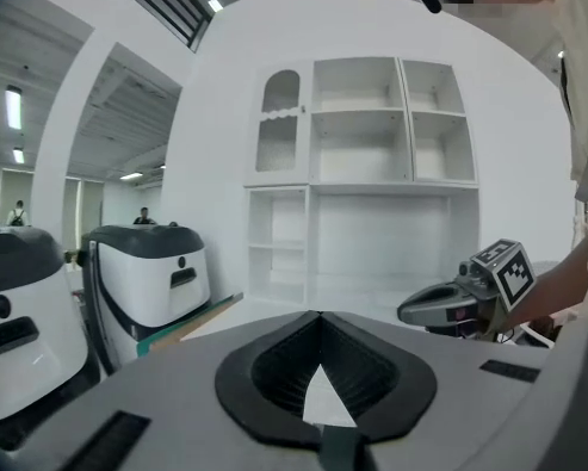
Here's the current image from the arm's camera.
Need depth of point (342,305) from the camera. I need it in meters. Around 0.740 m.
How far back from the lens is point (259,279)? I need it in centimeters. I'd say 90.2 cm.
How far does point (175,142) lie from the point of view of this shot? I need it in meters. It's roughly 1.301 m from the lens.
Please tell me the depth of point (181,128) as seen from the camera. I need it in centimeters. 127.7 cm.
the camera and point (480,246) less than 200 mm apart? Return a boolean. false
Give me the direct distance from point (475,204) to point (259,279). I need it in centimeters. It comes to 104.5 cm.
